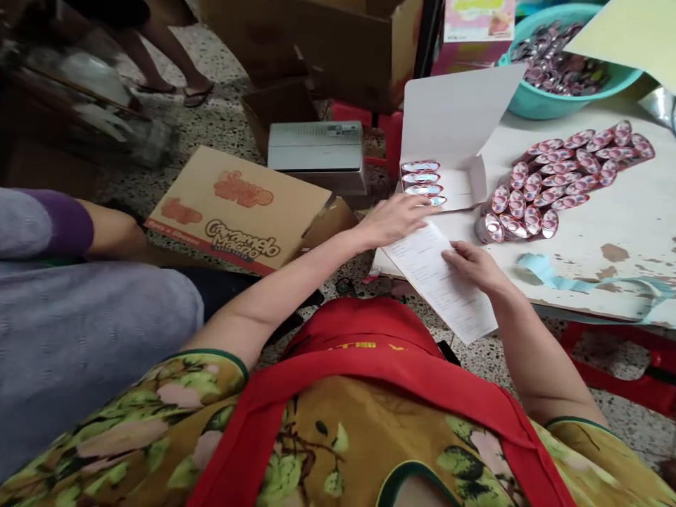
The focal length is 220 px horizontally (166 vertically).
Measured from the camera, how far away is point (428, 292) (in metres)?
0.37

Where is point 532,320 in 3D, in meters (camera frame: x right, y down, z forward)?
(0.276, 0.125, 0.271)

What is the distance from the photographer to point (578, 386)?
22.8 cm

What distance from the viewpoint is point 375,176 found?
119.4cm

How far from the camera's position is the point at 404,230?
30.1cm

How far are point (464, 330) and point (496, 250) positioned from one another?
30.0 centimetres

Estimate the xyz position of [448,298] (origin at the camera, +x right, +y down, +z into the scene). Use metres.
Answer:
(0.196, 0.105, 0.363)

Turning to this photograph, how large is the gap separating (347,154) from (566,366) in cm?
84.3

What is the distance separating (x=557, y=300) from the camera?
18.20 inches

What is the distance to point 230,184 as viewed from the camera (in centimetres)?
59.3

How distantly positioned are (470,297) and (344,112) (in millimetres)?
1011

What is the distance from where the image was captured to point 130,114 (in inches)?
52.60

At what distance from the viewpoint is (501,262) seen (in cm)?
50.3

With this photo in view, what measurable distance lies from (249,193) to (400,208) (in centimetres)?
42.1

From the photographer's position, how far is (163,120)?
4.915ft

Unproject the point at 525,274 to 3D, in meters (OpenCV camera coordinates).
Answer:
(0.477, 0.071, 0.489)
